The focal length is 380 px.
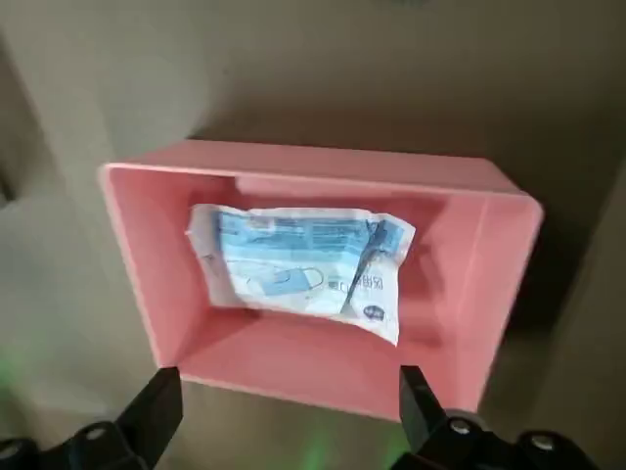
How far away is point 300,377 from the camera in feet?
1.320

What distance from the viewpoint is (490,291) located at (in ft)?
1.036

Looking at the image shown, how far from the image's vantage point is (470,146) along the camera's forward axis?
32.2 cm

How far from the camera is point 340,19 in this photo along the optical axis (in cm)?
29.8

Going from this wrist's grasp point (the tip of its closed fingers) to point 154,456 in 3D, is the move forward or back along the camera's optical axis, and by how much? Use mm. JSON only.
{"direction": "back", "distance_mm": 42}

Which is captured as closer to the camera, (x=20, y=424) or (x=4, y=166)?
(x=4, y=166)

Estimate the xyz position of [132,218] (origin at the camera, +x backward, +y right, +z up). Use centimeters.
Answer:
(-33.2, -16.0, 1.6)

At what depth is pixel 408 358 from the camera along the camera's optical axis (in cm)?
41.9

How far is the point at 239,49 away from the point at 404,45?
0.458 ft

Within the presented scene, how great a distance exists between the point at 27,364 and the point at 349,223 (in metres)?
0.664

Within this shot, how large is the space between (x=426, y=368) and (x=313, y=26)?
350mm

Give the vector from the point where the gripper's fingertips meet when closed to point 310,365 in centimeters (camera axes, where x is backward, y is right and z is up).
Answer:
(-25.9, 0.4, -8.7)

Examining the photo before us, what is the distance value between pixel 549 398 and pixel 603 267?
0.601ft

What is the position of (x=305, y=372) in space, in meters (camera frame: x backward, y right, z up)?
(-0.407, -0.009, -0.146)

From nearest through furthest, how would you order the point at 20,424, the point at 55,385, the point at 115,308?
the point at 115,308, the point at 55,385, the point at 20,424

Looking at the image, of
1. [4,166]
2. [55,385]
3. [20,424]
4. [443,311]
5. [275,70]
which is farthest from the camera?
[20,424]

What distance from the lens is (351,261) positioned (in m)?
0.375

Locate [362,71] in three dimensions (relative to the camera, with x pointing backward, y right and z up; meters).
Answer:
(-0.313, 0.040, 0.136)

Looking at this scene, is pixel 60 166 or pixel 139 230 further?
pixel 60 166

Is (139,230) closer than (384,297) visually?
Yes

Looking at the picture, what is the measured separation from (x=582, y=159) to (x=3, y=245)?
0.691 meters

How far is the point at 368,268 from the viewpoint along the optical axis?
1.227 feet

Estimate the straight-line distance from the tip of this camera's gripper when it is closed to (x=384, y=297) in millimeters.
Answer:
231

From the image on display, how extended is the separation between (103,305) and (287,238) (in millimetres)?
331

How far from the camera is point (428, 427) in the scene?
0.346 feet

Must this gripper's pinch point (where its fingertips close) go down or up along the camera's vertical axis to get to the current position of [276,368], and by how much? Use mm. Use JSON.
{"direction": "down", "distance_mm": 89}

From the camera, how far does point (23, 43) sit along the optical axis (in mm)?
370
